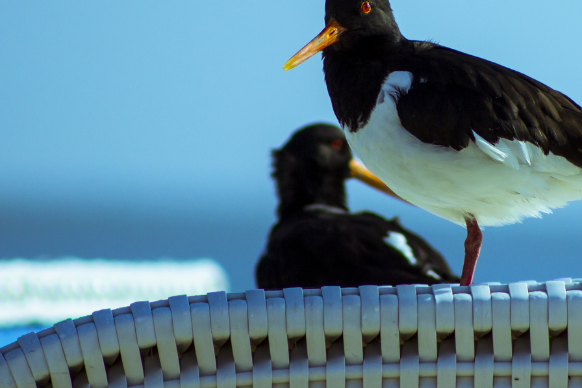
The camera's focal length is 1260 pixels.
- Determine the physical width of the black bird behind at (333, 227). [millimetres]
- About 126 mm across.
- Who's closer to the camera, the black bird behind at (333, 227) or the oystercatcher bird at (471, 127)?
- Going with the oystercatcher bird.
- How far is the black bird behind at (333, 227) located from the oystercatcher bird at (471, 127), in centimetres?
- Roughly 26.3 cm in a straight line.
